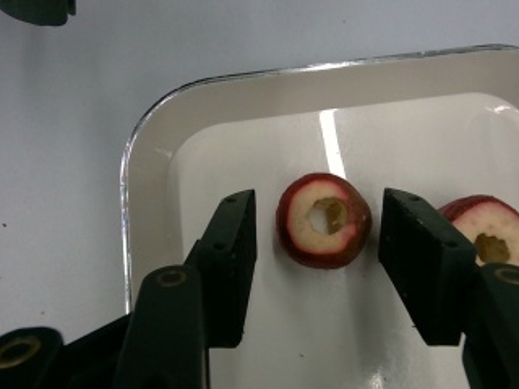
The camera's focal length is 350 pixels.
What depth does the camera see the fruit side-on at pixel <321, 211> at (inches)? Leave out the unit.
4.2

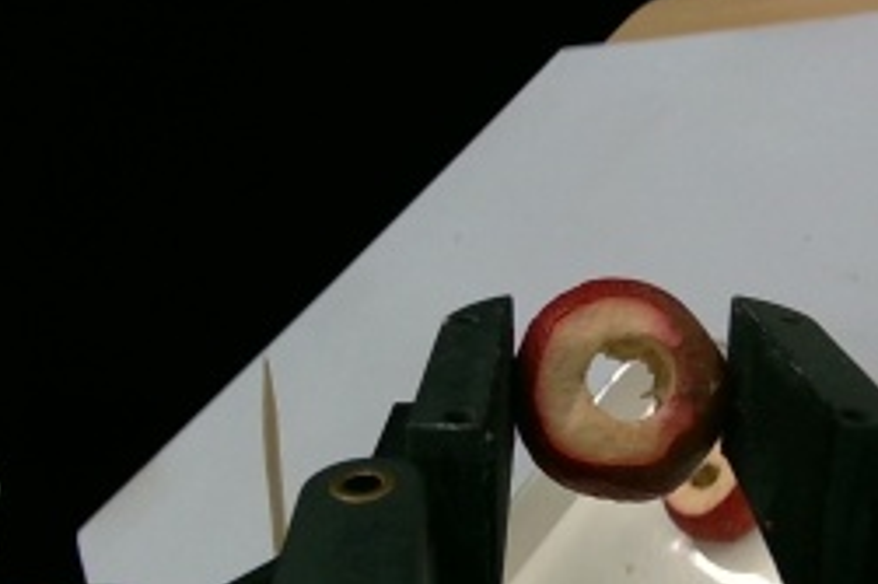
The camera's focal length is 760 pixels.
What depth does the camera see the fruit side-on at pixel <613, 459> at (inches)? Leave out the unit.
3.6

